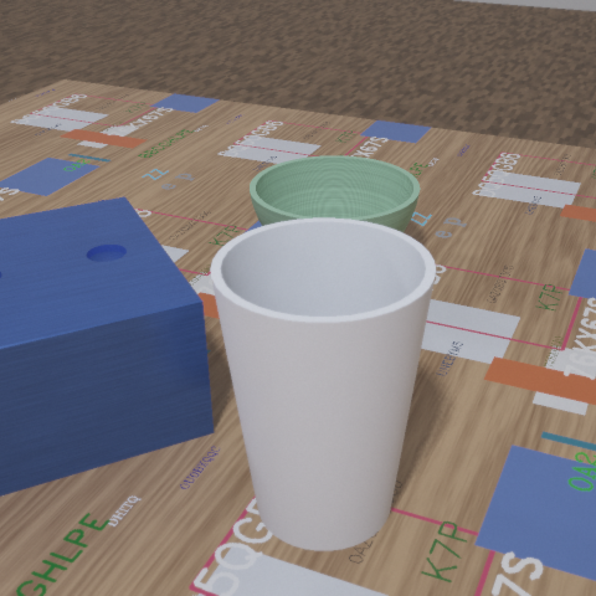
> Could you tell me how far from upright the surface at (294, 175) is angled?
14°
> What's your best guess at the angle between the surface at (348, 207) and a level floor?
61°
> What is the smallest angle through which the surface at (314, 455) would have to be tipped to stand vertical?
6°
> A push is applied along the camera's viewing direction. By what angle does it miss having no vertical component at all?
30°
